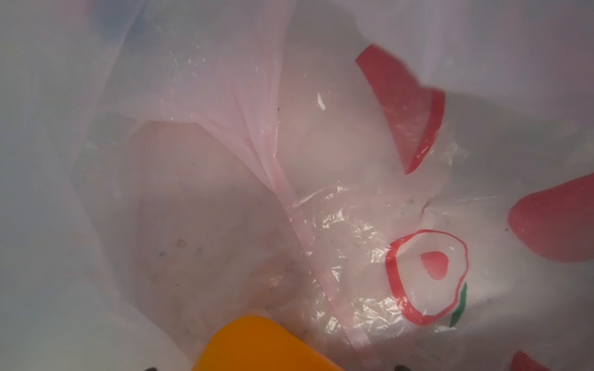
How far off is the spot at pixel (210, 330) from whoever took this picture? Somewhere near 13.1cm.
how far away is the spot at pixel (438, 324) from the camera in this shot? The depth is 14.2cm.
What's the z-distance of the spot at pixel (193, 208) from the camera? Depth: 13.9cm.
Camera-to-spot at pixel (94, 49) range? Roughly 14.5cm.
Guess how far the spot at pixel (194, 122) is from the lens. I'd say 14.6cm.
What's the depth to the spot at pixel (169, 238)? The camera is 13.6cm from the spot at pixel (169, 238).
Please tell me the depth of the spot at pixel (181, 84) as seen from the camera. It's roughly 14.7cm from the lens.
